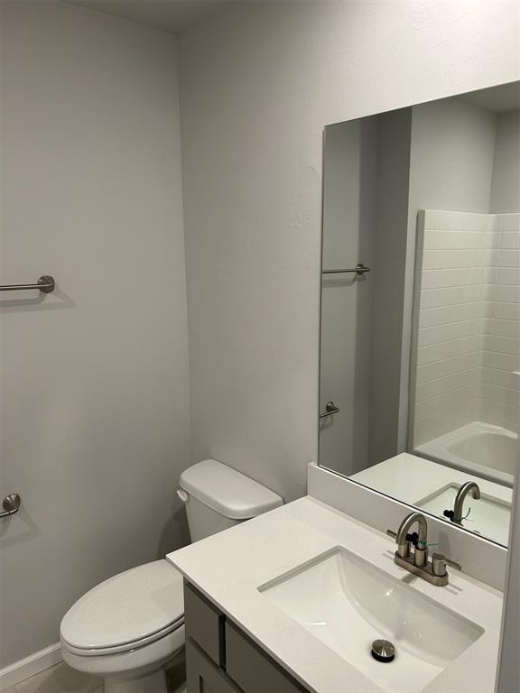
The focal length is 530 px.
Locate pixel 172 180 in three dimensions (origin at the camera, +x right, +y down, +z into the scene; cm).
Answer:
(-34, -66, 209)

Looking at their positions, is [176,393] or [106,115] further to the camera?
[176,393]

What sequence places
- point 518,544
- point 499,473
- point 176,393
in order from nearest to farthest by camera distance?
1. point 518,544
2. point 499,473
3. point 176,393

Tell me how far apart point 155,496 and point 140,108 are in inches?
60.7

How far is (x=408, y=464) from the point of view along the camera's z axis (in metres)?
1.41

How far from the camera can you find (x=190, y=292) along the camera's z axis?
7.12ft

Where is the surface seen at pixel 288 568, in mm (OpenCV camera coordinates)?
(70, 551, 1312)

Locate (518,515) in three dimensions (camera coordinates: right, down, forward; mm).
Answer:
(264, 173, 541)

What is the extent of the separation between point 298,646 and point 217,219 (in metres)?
1.41

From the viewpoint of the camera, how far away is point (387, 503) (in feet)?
4.71

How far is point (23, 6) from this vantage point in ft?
5.42

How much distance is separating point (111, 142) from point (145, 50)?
0.37 meters

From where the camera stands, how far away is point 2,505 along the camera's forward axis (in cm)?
185

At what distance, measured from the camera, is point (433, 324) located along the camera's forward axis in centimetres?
130

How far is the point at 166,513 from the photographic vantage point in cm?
229

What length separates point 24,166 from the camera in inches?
68.5

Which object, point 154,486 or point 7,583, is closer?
point 7,583

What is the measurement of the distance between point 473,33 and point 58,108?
1310 millimetres

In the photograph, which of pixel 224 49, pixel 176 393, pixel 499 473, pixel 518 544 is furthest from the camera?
pixel 176 393

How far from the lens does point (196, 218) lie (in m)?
2.07

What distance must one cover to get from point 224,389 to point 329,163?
3.08 feet

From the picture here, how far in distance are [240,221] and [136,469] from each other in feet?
3.55
